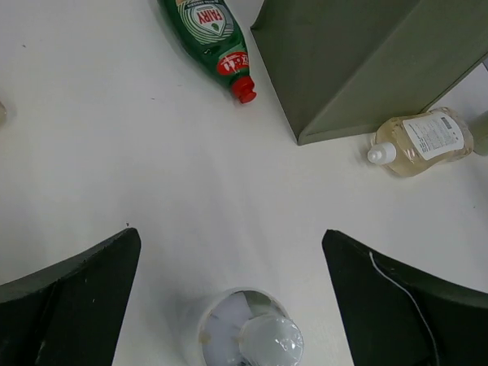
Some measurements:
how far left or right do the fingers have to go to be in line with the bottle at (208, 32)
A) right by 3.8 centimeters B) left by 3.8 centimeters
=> B
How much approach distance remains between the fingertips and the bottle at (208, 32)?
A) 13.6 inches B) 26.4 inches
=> A
